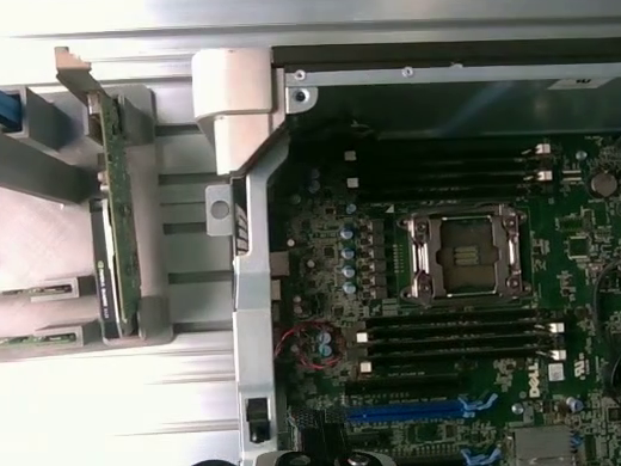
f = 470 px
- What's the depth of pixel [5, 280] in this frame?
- It's roughly 35.4 centimeters from the lens.
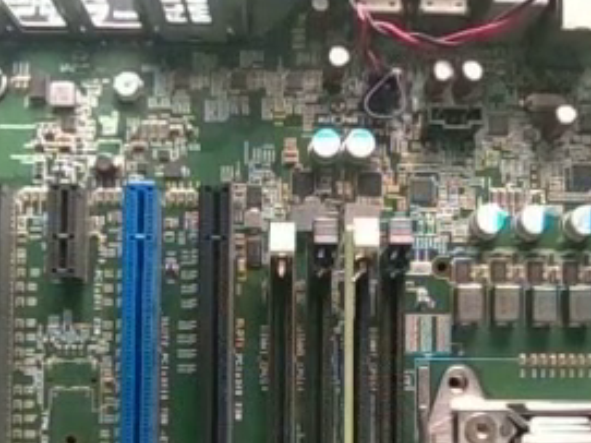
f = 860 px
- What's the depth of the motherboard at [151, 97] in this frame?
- It's roughly 25.0 centimeters from the lens.
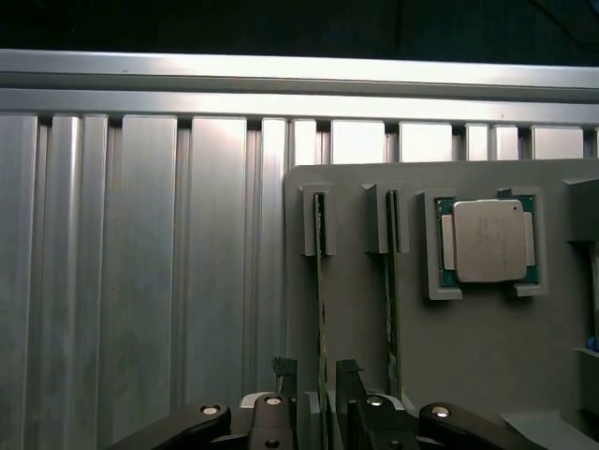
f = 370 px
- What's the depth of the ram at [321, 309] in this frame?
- It's roughly 18.3 centimeters from the lens.
